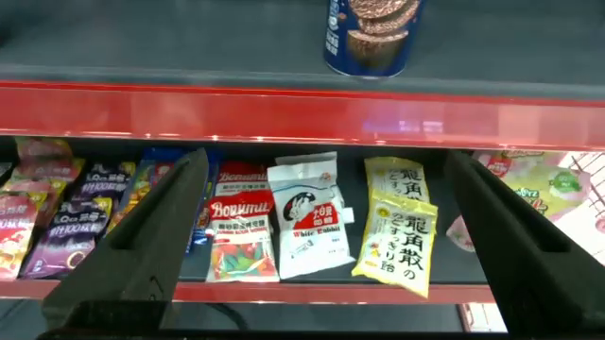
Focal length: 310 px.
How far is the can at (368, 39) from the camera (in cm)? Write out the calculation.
True size ~ 5.9 cm
Edge pixels: (326, 39), (412, 39)
Size in pixels = 412 - 326 = 86 px
Distance = focal length * true size / size in pixels = 310 * 5.9 / 86 = 21.3 cm
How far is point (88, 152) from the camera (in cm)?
70.3
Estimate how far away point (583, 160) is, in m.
0.58
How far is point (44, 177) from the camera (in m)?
0.65
